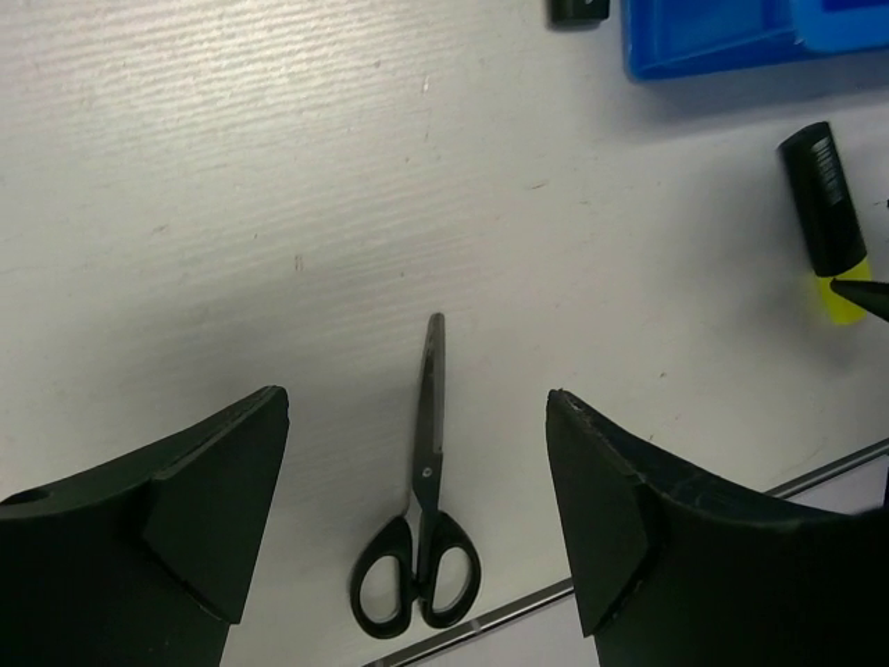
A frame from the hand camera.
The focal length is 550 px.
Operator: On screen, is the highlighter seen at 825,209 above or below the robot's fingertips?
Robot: above
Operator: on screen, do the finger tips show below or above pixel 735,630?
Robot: above
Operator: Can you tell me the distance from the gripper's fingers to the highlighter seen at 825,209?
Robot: roughly 0.238 metres
